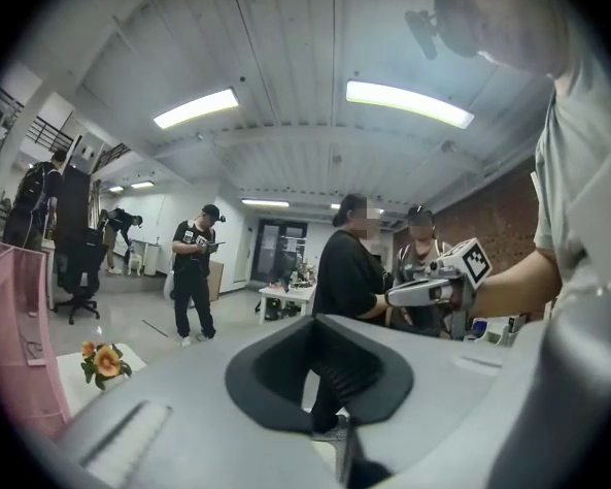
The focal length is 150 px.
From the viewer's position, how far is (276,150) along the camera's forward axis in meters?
2.329

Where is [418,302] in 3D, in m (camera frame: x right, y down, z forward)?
(0.168, 0.088, 0.194)

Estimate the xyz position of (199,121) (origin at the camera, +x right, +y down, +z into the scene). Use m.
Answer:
(-1.564, -1.798, 1.647)

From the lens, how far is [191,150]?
79.88 inches

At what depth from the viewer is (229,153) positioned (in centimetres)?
243.9

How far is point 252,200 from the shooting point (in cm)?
363.6

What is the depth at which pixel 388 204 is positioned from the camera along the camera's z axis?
358.4 cm

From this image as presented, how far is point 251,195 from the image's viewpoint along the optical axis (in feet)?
13.124

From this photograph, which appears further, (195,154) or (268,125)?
(195,154)

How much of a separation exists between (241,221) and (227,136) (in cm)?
277.8

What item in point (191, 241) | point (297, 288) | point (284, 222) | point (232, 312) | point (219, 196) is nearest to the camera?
point (191, 241)

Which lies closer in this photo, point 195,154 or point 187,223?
point 187,223

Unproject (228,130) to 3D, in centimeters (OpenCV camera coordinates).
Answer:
(-117.3, -171.6, 188.7)

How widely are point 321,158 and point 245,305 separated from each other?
11.311 feet

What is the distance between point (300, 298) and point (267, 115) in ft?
7.631

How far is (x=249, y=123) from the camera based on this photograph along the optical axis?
1.762 meters

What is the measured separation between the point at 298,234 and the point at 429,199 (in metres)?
3.719

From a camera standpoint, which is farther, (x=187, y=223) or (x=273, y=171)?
(x=273, y=171)

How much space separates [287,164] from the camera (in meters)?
2.702

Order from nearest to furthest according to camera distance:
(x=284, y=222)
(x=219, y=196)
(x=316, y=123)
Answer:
1. (x=316, y=123)
2. (x=219, y=196)
3. (x=284, y=222)

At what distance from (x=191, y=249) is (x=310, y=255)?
3575 millimetres

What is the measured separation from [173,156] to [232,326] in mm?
3540

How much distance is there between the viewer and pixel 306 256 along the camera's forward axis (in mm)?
4646
